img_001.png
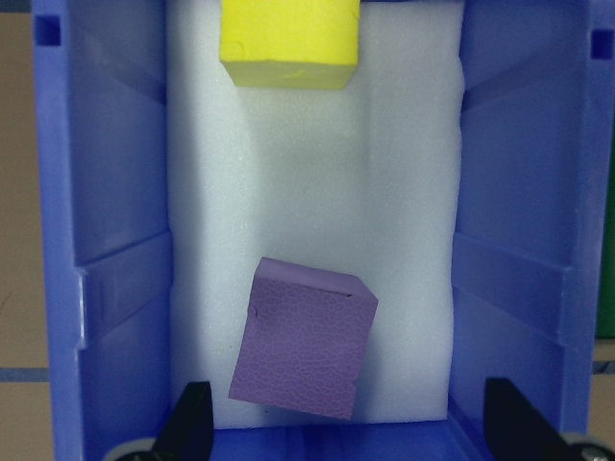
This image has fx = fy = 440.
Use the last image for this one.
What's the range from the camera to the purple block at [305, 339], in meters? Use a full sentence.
Relative to the camera, the purple block at [305, 339] sits at a depth of 0.213m.
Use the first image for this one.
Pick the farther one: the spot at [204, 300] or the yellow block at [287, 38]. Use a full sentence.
Between the spot at [204, 300] and the yellow block at [287, 38], the one lying at greater depth is the spot at [204, 300].
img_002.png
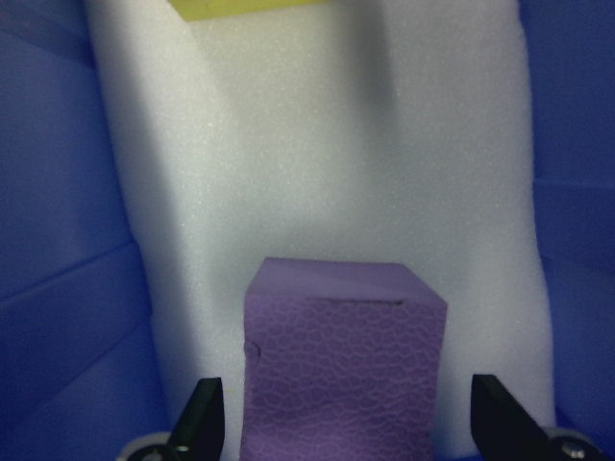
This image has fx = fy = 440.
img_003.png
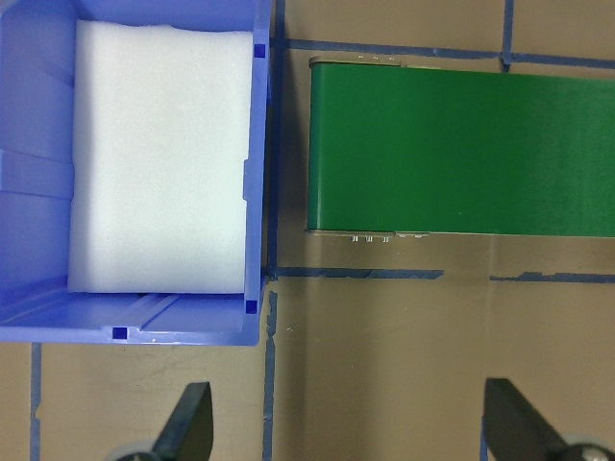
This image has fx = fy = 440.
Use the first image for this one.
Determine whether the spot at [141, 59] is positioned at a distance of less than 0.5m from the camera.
Yes
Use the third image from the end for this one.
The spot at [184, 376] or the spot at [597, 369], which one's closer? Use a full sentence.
Looking at the spot at [597, 369] and the spot at [184, 376], the camera sits closer to the spot at [184, 376].
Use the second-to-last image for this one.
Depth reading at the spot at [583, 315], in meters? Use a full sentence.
The spot at [583, 315] has a depth from the camera of 0.168m.
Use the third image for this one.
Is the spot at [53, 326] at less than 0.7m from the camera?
Yes
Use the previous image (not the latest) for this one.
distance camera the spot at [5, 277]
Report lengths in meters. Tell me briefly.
Measured from the camera, the spot at [5, 277] is 0.117m away.
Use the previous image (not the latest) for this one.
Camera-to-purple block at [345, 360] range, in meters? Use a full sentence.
The camera is separated from the purple block at [345, 360] by 0.136m.
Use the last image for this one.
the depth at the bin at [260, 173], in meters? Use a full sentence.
The image puts the bin at [260, 173] at a depth of 0.331m.
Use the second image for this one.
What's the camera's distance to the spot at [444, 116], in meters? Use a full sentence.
The estimated depth of the spot at [444, 116] from the camera is 0.180m.
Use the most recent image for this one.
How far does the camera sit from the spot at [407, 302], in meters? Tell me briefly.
The spot at [407, 302] lies at roughly 0.479m from the camera.
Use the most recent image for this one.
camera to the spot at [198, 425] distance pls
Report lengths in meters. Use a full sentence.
From where the picture was taken, the spot at [198, 425] is about 0.124m away.
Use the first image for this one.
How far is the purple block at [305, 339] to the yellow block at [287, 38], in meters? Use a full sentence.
The actual distance between the purple block at [305, 339] and the yellow block at [287, 38] is close to 0.139m.
